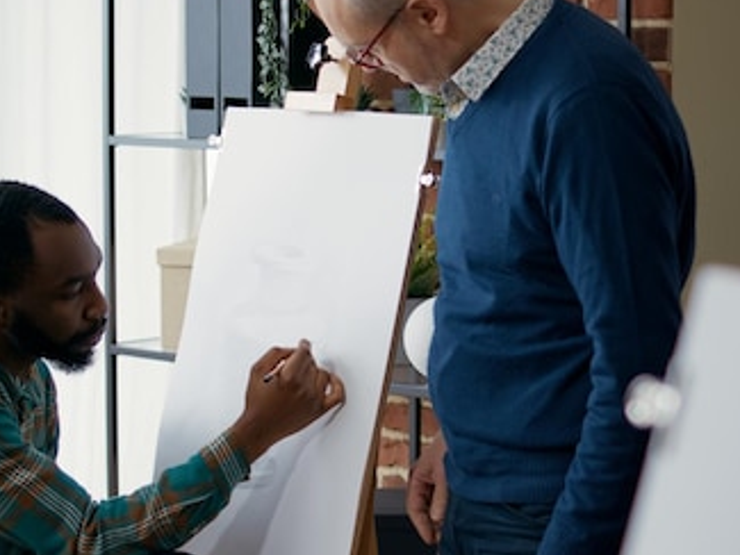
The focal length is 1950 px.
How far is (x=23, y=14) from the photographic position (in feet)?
15.2

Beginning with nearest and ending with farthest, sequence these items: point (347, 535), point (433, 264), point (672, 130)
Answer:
1. point (672, 130)
2. point (347, 535)
3. point (433, 264)

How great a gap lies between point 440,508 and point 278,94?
118cm

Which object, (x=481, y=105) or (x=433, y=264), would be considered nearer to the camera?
(x=481, y=105)

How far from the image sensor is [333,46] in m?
2.49

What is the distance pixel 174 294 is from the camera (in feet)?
11.3

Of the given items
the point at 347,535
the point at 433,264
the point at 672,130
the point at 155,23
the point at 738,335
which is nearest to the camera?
the point at 738,335

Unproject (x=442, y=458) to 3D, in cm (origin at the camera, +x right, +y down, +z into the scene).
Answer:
(9, 22, 234)

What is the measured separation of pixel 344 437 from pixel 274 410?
98mm

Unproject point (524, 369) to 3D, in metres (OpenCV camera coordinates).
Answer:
(0.16, 0.10, 2.02)

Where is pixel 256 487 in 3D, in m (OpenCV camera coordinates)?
(-0.15, 0.28, 2.62)

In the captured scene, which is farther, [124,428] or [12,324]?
[124,428]

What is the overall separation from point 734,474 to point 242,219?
181 cm

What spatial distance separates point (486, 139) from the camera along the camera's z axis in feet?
6.55

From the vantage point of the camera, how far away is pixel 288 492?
2.58 metres

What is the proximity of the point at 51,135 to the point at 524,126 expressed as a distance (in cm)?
288

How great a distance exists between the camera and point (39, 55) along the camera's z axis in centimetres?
464

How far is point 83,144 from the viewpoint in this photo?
4684 mm

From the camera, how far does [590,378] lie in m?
1.96

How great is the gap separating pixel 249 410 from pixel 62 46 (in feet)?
7.58

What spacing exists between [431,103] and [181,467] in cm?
74

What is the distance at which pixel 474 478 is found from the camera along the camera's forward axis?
2.09 m

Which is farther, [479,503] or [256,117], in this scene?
[256,117]
